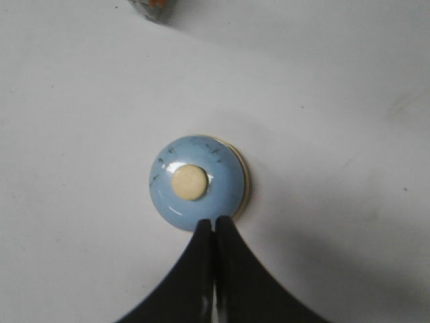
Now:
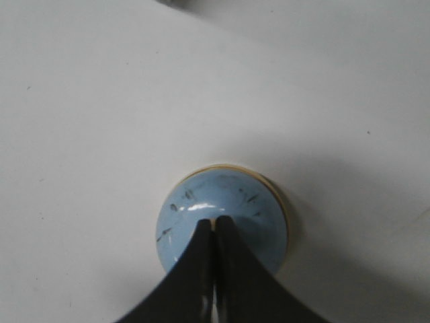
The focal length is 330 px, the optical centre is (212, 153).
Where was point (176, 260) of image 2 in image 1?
[163, 196]
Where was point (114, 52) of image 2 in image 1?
[117, 58]
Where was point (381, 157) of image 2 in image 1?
[312, 125]
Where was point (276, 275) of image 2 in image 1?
[240, 216]
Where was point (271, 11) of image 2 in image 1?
[231, 24]
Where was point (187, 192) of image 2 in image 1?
[170, 149]
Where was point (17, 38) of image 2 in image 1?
[44, 51]
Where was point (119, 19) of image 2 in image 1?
[120, 34]
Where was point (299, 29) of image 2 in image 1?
[251, 37]
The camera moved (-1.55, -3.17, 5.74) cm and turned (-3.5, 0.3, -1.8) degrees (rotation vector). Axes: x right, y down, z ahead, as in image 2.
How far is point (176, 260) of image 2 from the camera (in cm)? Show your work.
Same point in image 1: (163, 196)
Lens distortion: small
Without the rotation = (163, 196) rotated by (3.5, -0.3, 1.8) degrees = (161, 174)
Disparity in y = 174 − 260 = -86 px
Pixels from centre = 174 − 153 = 21 px
Depth = (focal length × move down − pixels from centre × move ahead) / disparity = (330 × (-3.17) − 21 × 5.74) / (-86) = (-1046.1 − 120.54) / (-86) = -1166.64 / (-86) = 13.6 cm
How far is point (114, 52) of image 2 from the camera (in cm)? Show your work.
Same point in image 1: (117, 58)
Lens distortion: small
Without the rotation = (117, 58) rotated by (3.5, -0.3, 1.8) degrees = (117, 33)
Disparity in y = 33 − 52 = -19 px
Pixels from centre = 33 − 153 = -120 px
Depth = (focal length × move down − pixels from centre × move ahead) / disparity = (330 × (-3.17) − (-120) × 5.74) / (-19) = (-1046.1 − (-688.8)) / (-19) = -357.3 / (-19) = 18.8 cm
